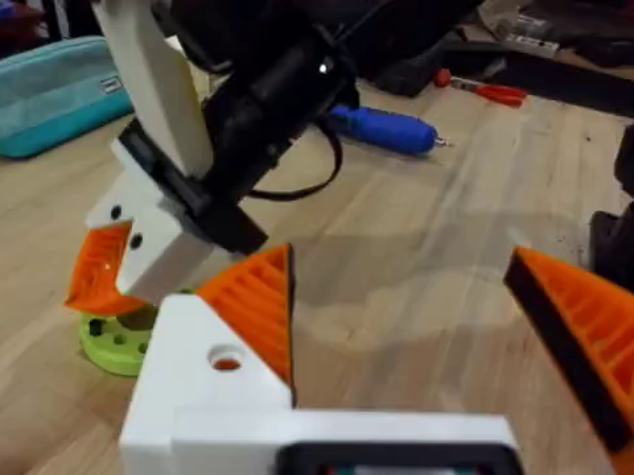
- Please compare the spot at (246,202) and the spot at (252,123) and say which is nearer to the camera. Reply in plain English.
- For the spot at (246,202) versus the spot at (252,123), closer to the camera is the spot at (252,123).
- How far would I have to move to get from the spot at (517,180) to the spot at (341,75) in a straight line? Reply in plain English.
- The direct distance between the spot at (517,180) and the spot at (341,75) works out to 416mm.
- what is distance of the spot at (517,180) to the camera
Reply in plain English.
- The spot at (517,180) appears at a camera distance of 627mm.
